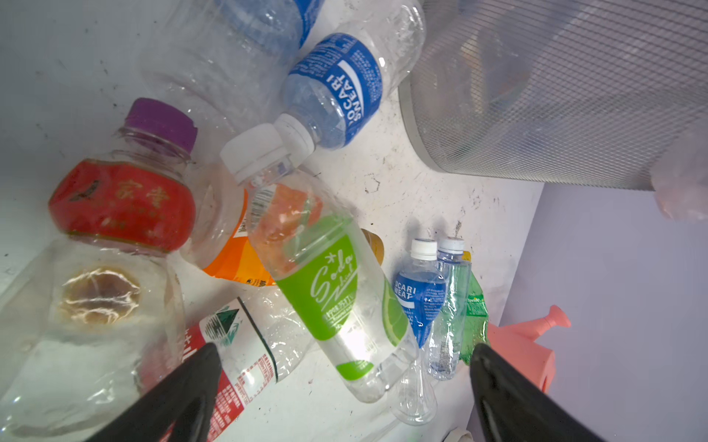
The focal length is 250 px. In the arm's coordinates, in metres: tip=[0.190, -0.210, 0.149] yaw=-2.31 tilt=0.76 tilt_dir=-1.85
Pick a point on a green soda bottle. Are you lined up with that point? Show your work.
Green soda bottle: pixel (336, 283)
Spot straight below the gripper: (247, 277)
Offset right in the image ≈ 0.022 m
Offset up in the image ≈ 0.013 m (as if seen from straight overhead; perspective puts the point's pixel below the landing spot)
Image right, in the arm's axes = (cos(yaw), sin(yaw)) = (cos(-2.31), sin(-2.31)) = (-0.674, -0.739)
Image up, in the arm's axes = (-sin(yaw), cos(yaw)) = (0.739, -0.674)
Move = offset right × image right + offset up × image up = 0.022 × (-0.674, -0.739) + 0.013 × (0.739, -0.674) = (-0.005, -0.025) m
Goal = tip + move = (0.190, -0.210) + (-0.005, -0.025) = (0.185, -0.235) m
Length of the move = √((-0.005)² + (-0.025)²) = 0.025 m
Lined up (within 0.02 m)? 0.025 ≥ 0.02, so no
